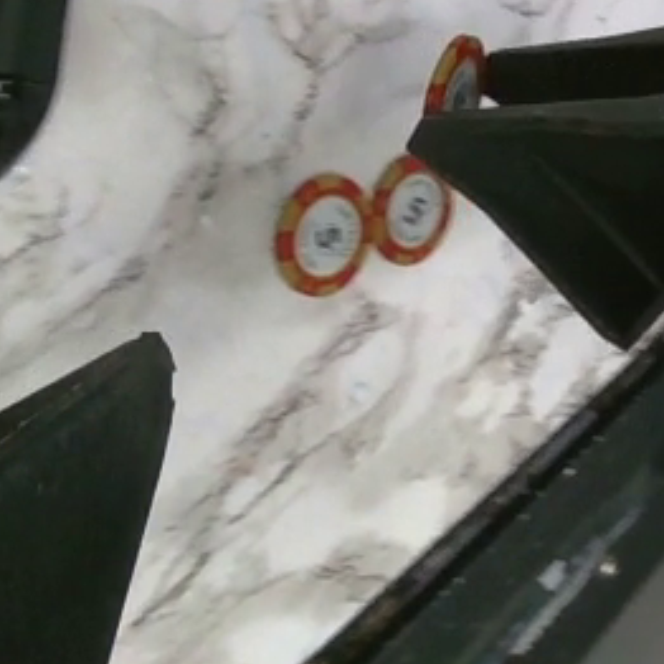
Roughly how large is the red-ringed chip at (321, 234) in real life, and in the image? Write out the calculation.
True size ~ 4.0 cm
Edge pixels: (321, 173), (321, 295)
Size in the image = 295 - 173 = 122 px
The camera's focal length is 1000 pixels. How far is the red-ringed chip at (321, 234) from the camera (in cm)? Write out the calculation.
Distance = focal length * true size / size in the image = 1000 * 4.0 / 122 = 32.8 cm
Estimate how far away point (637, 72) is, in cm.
27.4
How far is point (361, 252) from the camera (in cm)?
33.3
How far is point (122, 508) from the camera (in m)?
0.13
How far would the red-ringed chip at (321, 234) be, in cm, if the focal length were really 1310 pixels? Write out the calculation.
Distance = focal length * true size / size in the image = 1310 * 4.0 / 122 = 43.0 cm
